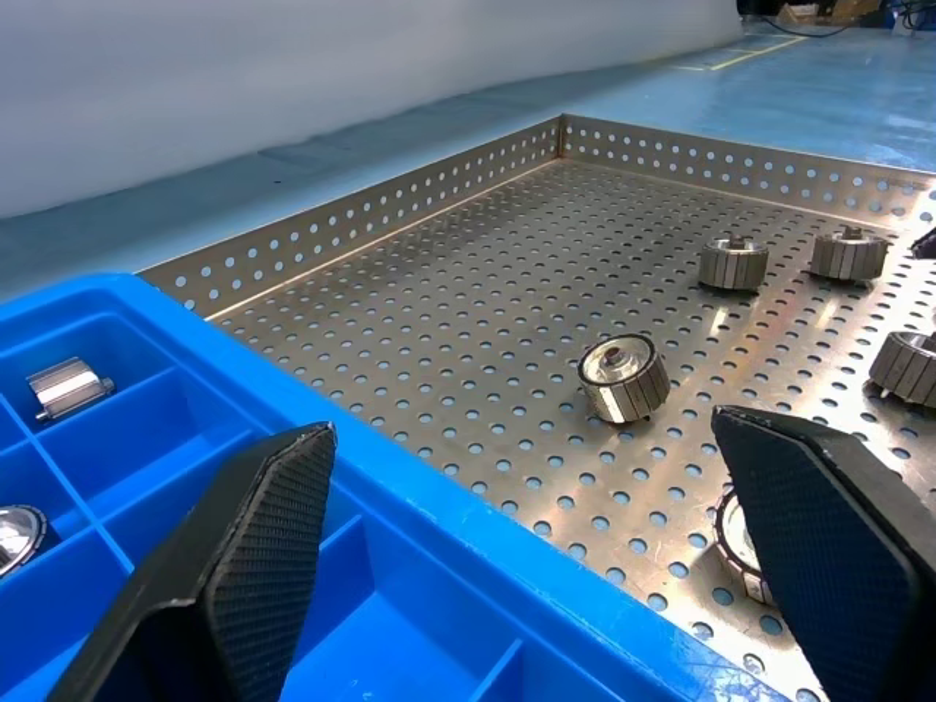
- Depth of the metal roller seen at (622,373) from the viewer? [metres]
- I'd say 0.266 m.
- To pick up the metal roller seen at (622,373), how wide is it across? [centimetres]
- Approximately 3.5 cm.
